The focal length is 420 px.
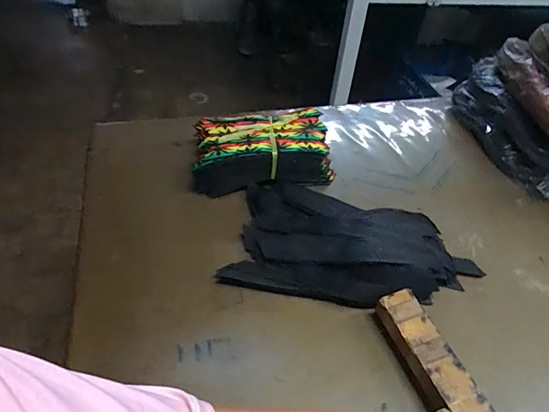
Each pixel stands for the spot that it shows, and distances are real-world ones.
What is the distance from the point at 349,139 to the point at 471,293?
0.295m

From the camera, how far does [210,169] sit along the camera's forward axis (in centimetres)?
56.7

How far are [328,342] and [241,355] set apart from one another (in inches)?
3.53

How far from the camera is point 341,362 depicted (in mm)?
415

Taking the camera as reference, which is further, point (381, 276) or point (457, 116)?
point (457, 116)

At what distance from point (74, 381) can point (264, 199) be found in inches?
14.10

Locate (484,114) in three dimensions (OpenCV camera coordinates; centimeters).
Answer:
(34.9, -15.2, 69.2)

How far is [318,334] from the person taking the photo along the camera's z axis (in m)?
0.437

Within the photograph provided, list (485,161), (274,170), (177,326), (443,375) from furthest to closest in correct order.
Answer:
(485,161) > (274,170) > (177,326) > (443,375)

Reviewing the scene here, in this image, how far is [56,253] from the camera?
1284 mm

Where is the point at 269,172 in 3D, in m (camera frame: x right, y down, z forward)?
(-0.007, -0.046, 0.572)

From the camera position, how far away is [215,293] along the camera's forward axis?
0.472 meters

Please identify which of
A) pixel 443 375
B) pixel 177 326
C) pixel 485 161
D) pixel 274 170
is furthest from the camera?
pixel 485 161

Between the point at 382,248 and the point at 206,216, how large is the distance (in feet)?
0.770

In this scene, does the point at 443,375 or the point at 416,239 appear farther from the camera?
the point at 416,239

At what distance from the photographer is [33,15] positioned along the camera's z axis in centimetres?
61.6

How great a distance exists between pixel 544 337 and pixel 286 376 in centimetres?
29.6

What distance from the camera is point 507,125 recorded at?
2.131 ft

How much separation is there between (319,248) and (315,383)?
0.144 metres

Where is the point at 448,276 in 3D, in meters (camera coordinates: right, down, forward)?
(0.201, 0.082, 0.482)

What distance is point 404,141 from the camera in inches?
28.08

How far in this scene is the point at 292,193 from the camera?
1.791ft

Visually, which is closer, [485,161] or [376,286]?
[376,286]
